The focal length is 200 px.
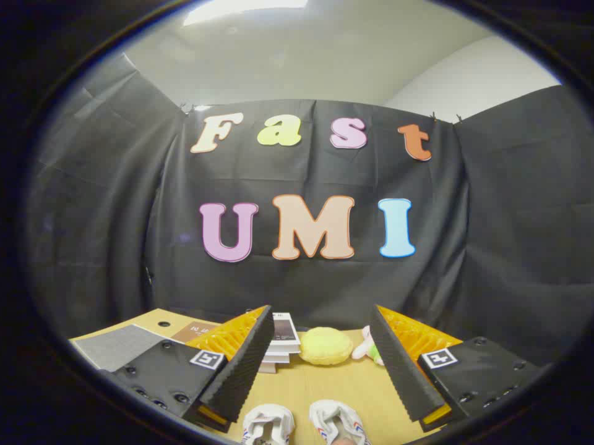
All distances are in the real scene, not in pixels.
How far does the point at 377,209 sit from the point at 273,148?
607 mm

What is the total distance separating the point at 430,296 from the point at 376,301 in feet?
0.975

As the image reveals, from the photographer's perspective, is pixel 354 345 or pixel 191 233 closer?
pixel 354 345

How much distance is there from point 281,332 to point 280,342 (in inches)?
2.66

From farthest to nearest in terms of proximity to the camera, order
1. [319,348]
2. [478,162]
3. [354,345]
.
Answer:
1. [478,162]
2. [354,345]
3. [319,348]

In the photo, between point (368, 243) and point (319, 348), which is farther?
point (368, 243)

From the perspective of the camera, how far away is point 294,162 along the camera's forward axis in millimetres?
929

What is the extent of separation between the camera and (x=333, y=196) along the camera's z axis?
2.919ft

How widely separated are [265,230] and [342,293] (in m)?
0.465

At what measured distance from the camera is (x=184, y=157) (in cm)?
99.4

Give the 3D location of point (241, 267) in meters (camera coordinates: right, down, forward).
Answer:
(-0.258, 0.230, 0.885)

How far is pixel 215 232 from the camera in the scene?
3.019 feet

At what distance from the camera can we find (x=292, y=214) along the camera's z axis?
895 millimetres

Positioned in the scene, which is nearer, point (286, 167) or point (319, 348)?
point (319, 348)

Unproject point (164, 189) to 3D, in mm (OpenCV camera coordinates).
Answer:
(-747, -215, 948)

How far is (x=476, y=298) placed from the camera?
0.606m

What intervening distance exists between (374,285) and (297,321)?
1.309 ft

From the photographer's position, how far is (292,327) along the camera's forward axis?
546 mm

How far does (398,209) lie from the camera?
33.27 inches

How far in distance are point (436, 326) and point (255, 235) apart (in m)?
1.076

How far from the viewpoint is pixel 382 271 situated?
815 mm

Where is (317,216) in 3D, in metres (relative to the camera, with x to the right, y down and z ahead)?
(0.090, -0.033, 0.887)

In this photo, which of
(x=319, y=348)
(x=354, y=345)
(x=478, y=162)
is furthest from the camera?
(x=478, y=162)
